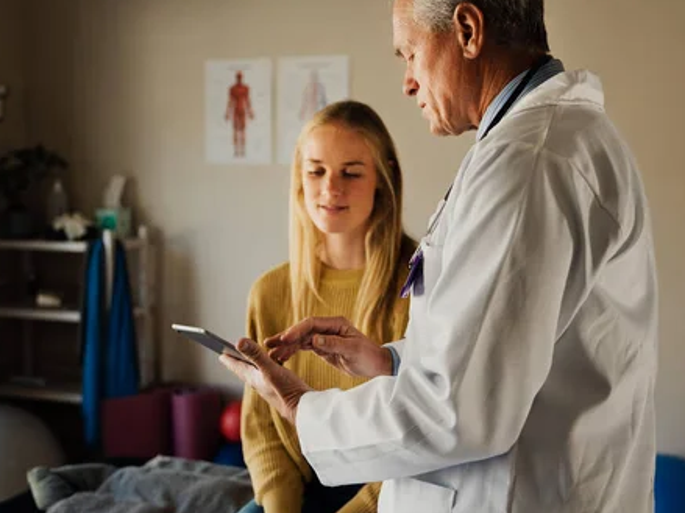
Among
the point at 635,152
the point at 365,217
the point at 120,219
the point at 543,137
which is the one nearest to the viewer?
the point at 543,137

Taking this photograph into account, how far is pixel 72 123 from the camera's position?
11.6 feet

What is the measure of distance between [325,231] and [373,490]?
20.1 inches

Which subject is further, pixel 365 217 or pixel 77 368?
pixel 77 368

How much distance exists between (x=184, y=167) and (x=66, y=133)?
0.57m

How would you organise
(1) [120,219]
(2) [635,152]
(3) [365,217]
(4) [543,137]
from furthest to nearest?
(1) [120,219], (2) [635,152], (3) [365,217], (4) [543,137]

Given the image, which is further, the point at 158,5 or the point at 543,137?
the point at 158,5

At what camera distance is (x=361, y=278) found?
174 cm

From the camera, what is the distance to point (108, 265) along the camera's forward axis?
3.17m

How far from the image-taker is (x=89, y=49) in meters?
3.49

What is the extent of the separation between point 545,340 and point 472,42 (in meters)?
0.35

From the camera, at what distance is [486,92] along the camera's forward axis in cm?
102

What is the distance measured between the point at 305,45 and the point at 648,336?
2.39 meters

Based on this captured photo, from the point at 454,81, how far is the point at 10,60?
2.97 m

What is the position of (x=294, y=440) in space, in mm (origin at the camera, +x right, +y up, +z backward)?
(-98, -373, -1757)

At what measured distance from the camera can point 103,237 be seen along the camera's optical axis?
3176 millimetres

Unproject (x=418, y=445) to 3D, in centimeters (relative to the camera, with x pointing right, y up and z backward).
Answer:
(8, -20, -91)

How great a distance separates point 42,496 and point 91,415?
846 millimetres

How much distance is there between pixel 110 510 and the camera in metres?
2.16

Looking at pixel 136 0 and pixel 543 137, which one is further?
pixel 136 0

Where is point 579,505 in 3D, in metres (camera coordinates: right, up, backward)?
(0.26, -0.27, -0.94)

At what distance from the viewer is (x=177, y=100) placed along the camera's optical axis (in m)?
3.37

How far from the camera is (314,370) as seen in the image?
173 cm
